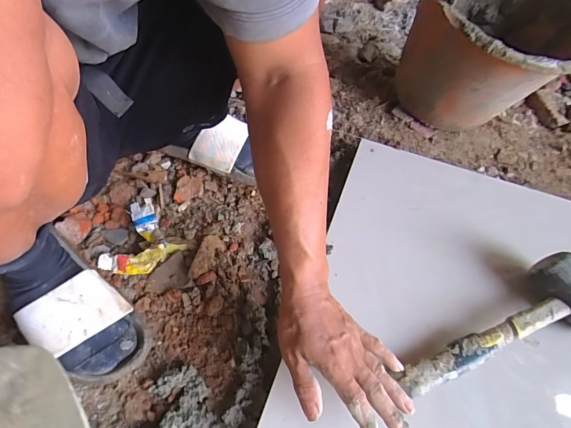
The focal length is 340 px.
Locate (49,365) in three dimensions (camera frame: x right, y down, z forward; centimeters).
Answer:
(-23.4, 14.9, 31.2)

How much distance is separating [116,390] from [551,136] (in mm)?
862

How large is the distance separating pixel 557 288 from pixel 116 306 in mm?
540

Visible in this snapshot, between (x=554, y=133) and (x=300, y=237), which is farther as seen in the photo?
(x=554, y=133)

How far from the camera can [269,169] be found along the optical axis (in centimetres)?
32.2

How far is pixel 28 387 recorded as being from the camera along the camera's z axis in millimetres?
304

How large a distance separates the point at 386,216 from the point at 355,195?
0.057 meters

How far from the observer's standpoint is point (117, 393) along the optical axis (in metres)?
0.392

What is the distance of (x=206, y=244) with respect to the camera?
501mm

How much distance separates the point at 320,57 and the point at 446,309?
345 millimetres

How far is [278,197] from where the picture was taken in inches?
12.86

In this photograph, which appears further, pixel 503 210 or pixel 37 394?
pixel 503 210

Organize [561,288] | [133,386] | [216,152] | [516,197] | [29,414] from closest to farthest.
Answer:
[29,414], [133,386], [561,288], [216,152], [516,197]

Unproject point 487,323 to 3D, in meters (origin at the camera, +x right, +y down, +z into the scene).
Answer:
(0.233, 0.129, 0.441)

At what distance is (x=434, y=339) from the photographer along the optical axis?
424 millimetres

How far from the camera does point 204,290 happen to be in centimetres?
46.7

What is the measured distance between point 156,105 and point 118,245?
0.247 meters

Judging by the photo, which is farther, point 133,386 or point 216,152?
point 216,152

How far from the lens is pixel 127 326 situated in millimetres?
404

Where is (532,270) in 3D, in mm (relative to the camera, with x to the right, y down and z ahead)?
(311, 73, 488)

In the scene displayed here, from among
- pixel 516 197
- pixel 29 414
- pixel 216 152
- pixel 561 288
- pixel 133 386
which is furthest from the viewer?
pixel 516 197

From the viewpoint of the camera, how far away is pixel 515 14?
668 mm

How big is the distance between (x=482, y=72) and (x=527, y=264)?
0.291 meters
